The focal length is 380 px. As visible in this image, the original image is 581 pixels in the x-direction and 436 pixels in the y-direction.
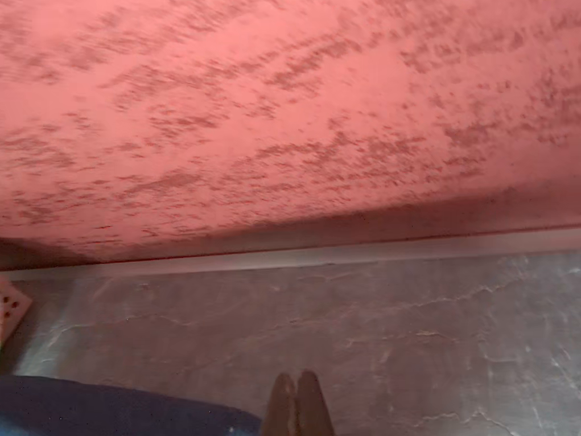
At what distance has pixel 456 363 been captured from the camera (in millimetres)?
308

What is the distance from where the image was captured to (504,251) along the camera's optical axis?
338mm

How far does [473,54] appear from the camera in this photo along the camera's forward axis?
9.00 inches

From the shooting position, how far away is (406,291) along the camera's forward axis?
355 mm

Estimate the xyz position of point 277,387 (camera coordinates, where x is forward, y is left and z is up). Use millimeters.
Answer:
(91, 3, -35)

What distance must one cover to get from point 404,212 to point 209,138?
0.192 metres

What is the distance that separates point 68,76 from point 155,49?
8.9cm

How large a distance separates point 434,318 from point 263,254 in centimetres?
20.0

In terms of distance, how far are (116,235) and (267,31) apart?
0.375 m

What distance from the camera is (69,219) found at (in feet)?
1.639

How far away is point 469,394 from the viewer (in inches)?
11.59

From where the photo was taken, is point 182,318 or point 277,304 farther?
point 182,318

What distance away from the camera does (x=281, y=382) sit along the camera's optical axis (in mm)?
94

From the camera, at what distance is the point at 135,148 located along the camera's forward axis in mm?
357

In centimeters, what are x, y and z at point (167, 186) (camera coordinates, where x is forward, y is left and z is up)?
(39.7, 12.9, 3.2)

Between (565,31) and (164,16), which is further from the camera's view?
(164,16)

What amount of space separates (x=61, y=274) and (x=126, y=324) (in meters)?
0.196

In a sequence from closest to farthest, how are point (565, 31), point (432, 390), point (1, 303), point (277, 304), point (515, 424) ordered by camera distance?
point (565, 31), point (515, 424), point (432, 390), point (277, 304), point (1, 303)

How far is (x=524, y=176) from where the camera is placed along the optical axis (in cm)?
30.2

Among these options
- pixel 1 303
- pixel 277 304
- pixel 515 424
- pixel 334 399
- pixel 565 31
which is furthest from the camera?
pixel 1 303

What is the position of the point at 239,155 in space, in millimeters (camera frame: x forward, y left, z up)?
(338, 46, 54)

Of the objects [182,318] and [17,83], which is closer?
[17,83]

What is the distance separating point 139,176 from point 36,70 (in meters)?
0.126
